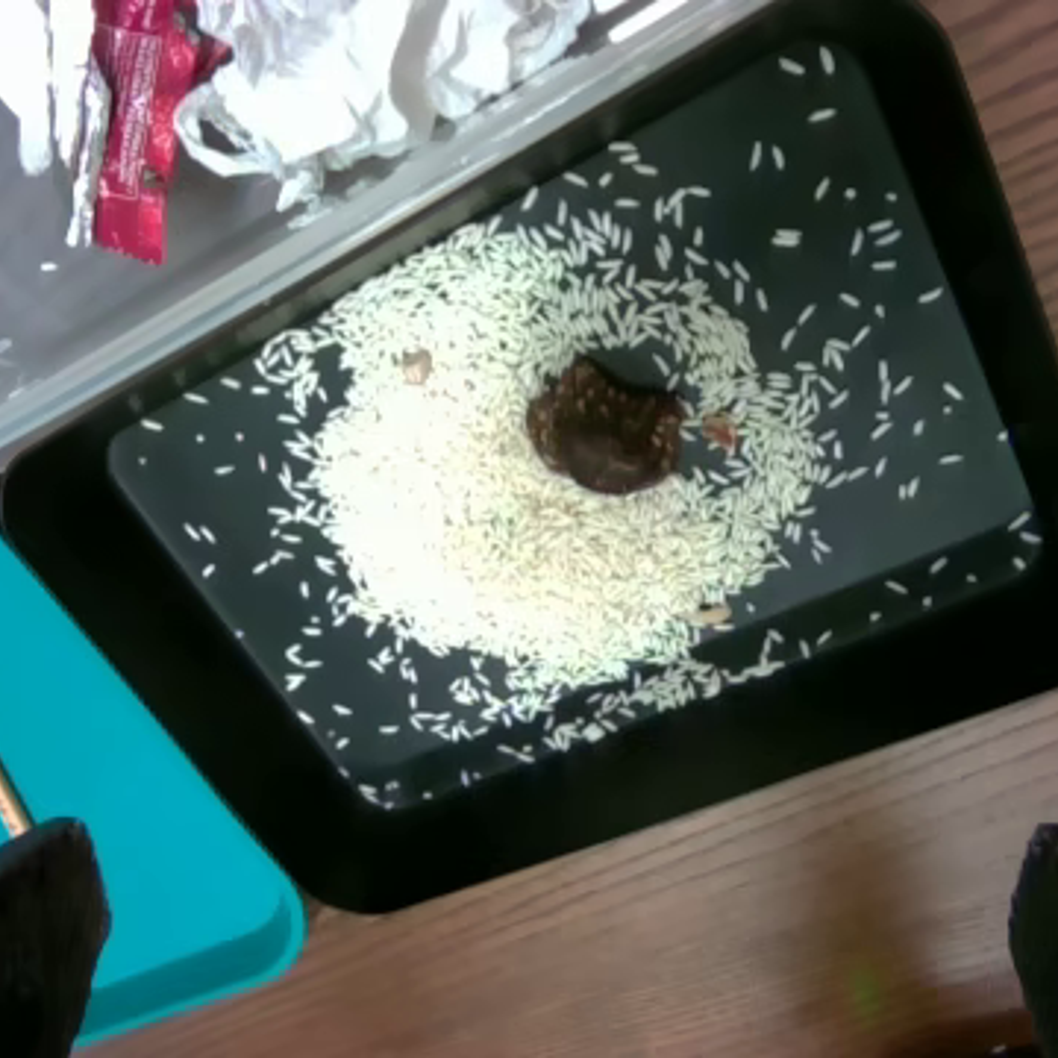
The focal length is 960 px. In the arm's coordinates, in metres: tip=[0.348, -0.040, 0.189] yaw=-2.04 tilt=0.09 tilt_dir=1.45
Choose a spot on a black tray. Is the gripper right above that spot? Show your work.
Black tray: pixel (1003, 630)
Going straight down, the gripper lands at: (614, 347)
Offset right in the image ≈ 0.119 m
Offset up in the image ≈ -0.079 m
Image right, in the arm's axes = (cos(yaw), sin(yaw)) = (cos(-2.04), sin(-2.04)) = (-0.452, -0.892)
Image up, in the arm's axes = (-sin(yaw), cos(yaw)) = (0.892, -0.452)
Move = offset right × image right + offset up × image up = 0.119 × (-0.452, -0.892) + (-0.079) × (0.892, -0.452) = (-0.124, -0.070) m
New position = tip + move = (0.348, -0.040) + (-0.124, -0.070) = (0.224, -0.110) m
Length of the move = √((-0.124)² + (-0.070)²) = 0.142 m
Lined up (within 0.02 m)? 0.142 ≥ 0.02, so no
